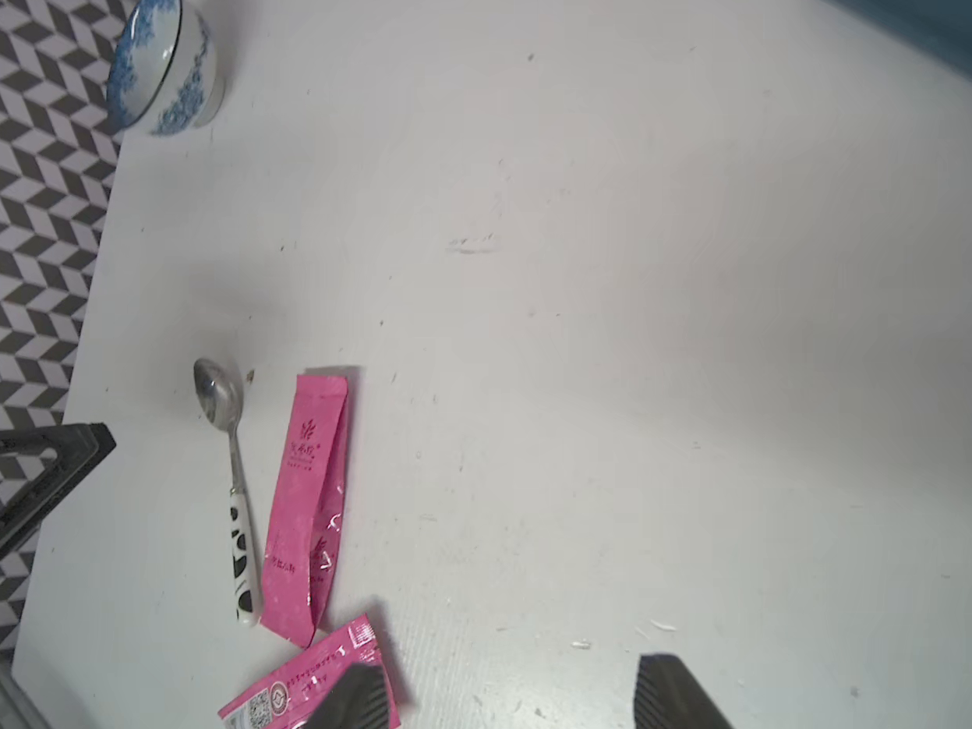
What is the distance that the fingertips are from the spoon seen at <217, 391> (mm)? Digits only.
327
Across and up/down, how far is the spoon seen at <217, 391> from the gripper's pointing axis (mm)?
175 to the left / 91 down
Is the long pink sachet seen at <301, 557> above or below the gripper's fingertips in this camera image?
above
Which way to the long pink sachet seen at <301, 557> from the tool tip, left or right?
left
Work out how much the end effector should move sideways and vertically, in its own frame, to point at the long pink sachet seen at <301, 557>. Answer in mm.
92 to the left / 132 down
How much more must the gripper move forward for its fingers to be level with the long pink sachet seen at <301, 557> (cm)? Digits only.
15.6
